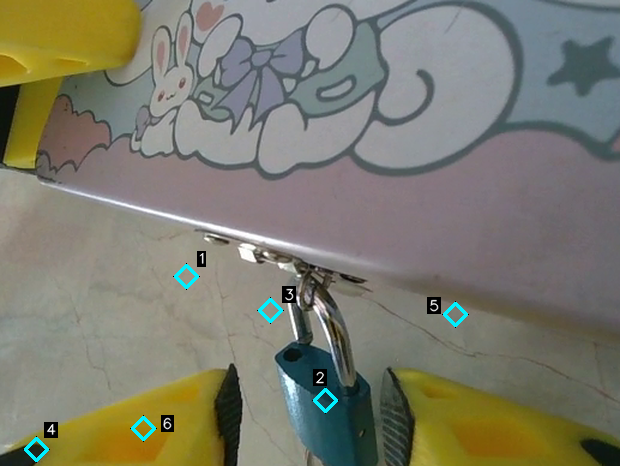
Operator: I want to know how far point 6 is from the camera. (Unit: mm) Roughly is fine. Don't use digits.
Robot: seventy-two millimetres
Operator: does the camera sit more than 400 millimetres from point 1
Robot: no
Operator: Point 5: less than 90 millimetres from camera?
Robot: no
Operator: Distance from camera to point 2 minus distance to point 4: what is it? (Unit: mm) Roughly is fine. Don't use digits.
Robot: thirty-eight millimetres
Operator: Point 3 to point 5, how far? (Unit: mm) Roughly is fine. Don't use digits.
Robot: sixty-four millimetres
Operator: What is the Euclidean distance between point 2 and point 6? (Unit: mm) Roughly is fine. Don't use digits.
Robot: forty-two millimetres
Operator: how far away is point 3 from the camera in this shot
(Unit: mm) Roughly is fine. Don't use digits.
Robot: one hundred fifty-nine millimetres
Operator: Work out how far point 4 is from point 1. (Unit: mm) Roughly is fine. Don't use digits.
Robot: one hundred thirty millimetres
